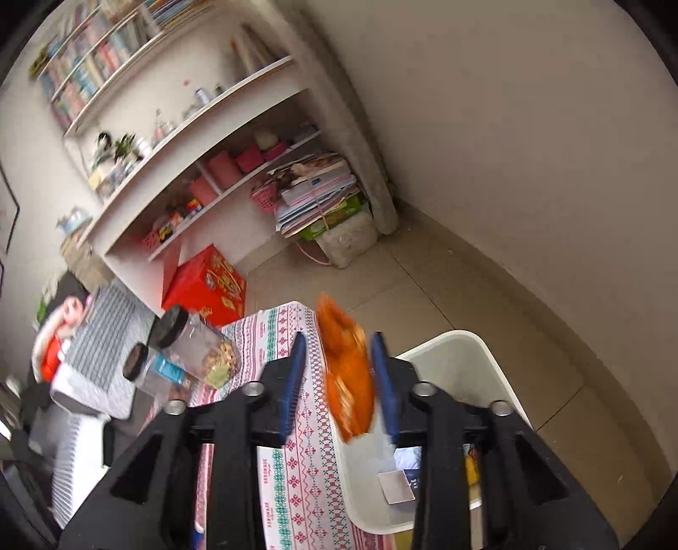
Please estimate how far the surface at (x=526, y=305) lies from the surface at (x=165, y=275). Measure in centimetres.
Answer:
139.2 centimetres
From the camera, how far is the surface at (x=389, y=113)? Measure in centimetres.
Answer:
62.9 centimetres
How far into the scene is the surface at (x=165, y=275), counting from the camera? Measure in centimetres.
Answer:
105.6 centimetres
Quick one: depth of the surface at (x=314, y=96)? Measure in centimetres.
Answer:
66.7 centimetres
